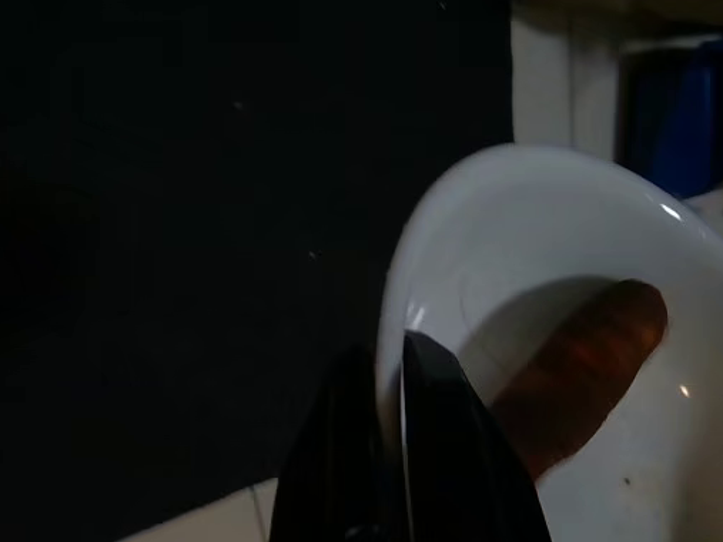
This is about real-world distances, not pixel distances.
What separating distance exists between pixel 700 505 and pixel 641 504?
1.8cm

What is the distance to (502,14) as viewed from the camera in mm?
767

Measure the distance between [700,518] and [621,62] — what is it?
87.5 centimetres

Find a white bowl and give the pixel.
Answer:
(632, 401)

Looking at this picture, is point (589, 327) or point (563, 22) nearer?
point (589, 327)

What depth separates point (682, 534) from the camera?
160mm

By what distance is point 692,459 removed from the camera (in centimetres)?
16.9

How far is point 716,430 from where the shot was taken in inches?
6.70

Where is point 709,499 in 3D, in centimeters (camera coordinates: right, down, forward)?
(9.7, 6.4, 16.3)

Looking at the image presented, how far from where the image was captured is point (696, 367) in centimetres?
17.7

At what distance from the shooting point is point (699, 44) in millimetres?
939

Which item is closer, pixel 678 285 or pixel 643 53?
pixel 678 285

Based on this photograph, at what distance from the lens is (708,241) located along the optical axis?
17.1 cm

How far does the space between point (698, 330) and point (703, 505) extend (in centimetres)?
5.0

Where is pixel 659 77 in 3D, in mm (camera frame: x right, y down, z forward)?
(457, -297, 888)

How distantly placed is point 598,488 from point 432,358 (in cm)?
9.7

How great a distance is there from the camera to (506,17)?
2.535ft
